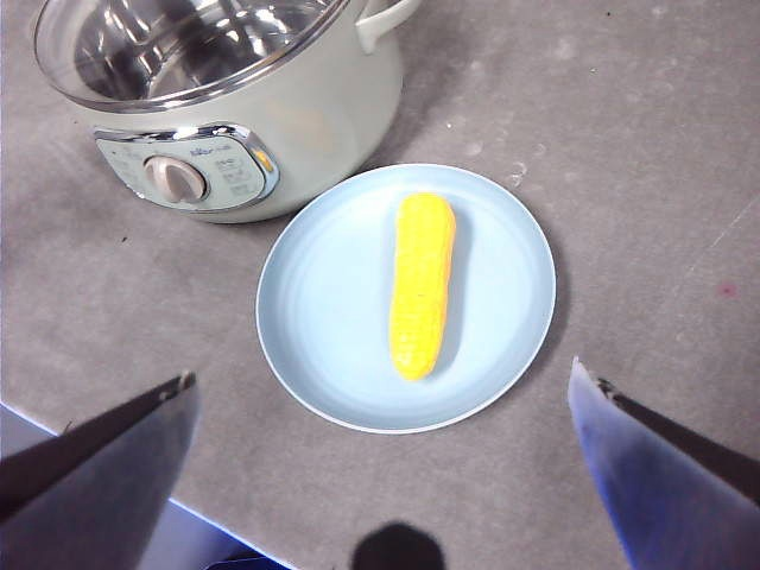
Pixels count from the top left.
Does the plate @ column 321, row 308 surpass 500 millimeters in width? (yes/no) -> no
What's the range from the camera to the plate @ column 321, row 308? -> 378 millimeters, roughly.
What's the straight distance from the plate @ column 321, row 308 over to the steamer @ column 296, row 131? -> My estimate is 121 millimeters.
